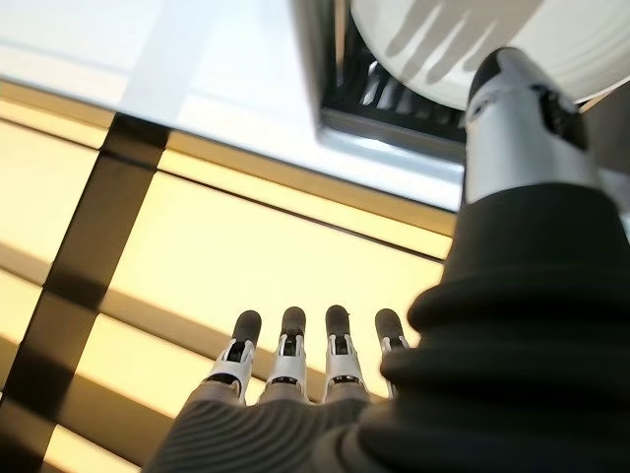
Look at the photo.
- How much distance lies between pixel [445, 125] and pixel [155, 421], point to point? (in inches)
- distance from pixel [445, 125] to pixel [155, 421] is roughly 21.2 in
- From the camera, how far is pixel [445, 125]? (in inches)
- The z-distance from the camera to pixel [445, 125] is 10.6 in.
- what depth is pixel [155, 421] at
(in inches)
- Pixel [155, 421] appears at a camera distance of 17.7 in.
- How far away from the viewer does pixel [214, 346] sit? (in inches)
- The range from the camera to pixel [214, 346] is 17.4 in.
